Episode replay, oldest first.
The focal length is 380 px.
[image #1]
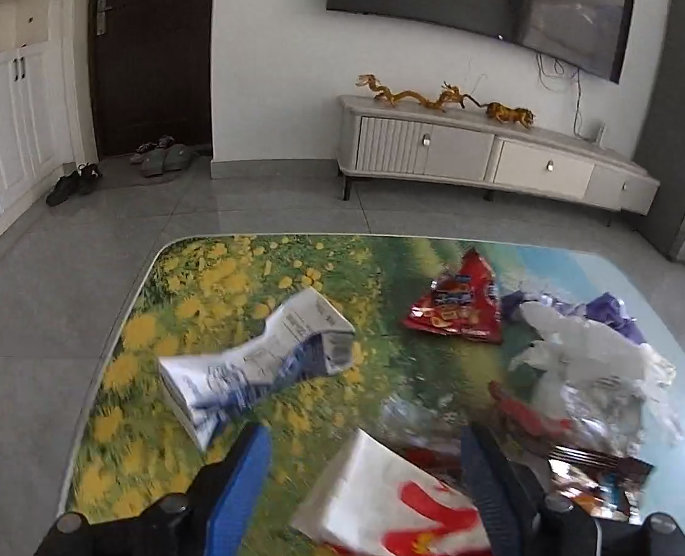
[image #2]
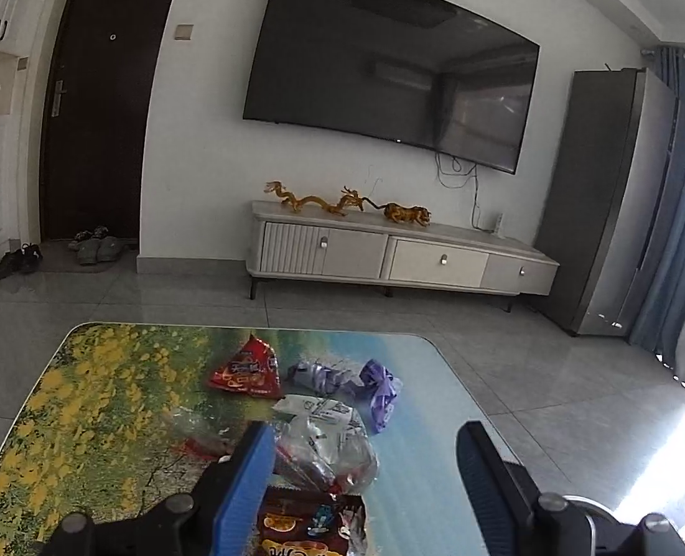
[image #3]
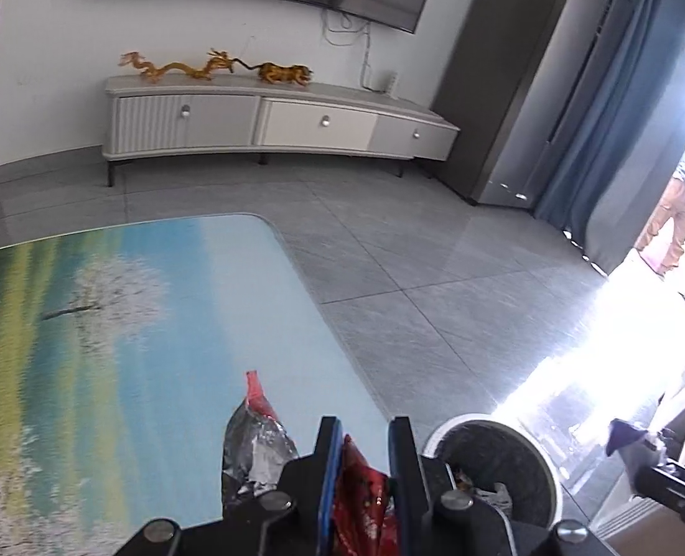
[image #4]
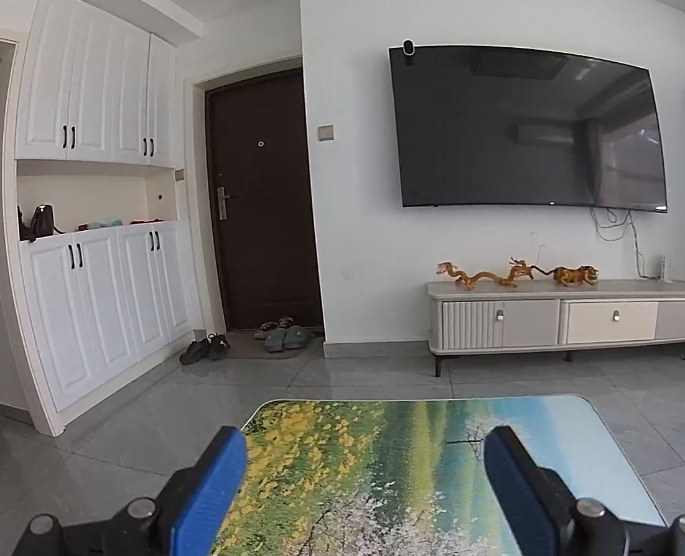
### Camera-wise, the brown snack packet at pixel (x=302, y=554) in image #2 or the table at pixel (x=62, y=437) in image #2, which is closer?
Between the brown snack packet at pixel (x=302, y=554) in image #2 and the table at pixel (x=62, y=437) in image #2, the one closer to the camera is the brown snack packet.

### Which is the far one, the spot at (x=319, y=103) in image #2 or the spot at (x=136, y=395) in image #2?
Of the two, the spot at (x=319, y=103) in image #2 and the spot at (x=136, y=395) in image #2, the farther is the spot at (x=319, y=103) in image #2.

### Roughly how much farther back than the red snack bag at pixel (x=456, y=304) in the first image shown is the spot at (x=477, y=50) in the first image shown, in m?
How much farther the spot at (x=477, y=50) in the first image shown is than the red snack bag at pixel (x=456, y=304) in the first image shown from the camera: 1.17 m.

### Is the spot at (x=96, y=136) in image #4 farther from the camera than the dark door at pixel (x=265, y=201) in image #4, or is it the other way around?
Between the spot at (x=96, y=136) in image #4 and the dark door at pixel (x=265, y=201) in image #4, the object deeper in the scene is the dark door at pixel (x=265, y=201) in image #4.

